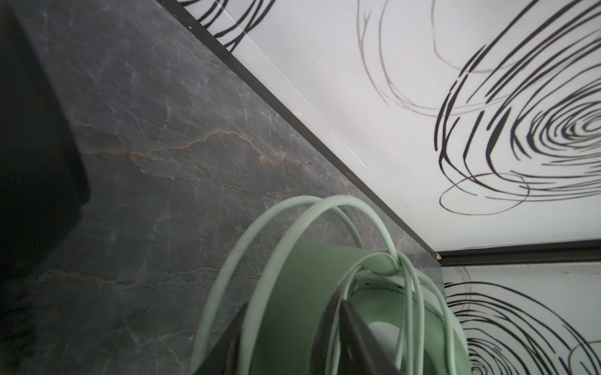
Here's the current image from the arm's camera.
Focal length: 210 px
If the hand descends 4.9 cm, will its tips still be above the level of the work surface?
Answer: Yes.
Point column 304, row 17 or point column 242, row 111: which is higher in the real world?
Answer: Point column 304, row 17.
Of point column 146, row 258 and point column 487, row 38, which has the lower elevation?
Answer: Point column 146, row 258.
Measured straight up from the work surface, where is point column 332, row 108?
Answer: 2.3 cm.
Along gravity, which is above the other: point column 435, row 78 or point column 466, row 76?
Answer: Point column 466, row 76.
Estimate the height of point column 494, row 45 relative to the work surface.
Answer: 17.5 cm.
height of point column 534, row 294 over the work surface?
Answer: 13.7 cm.
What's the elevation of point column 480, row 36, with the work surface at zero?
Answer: 16.8 cm.
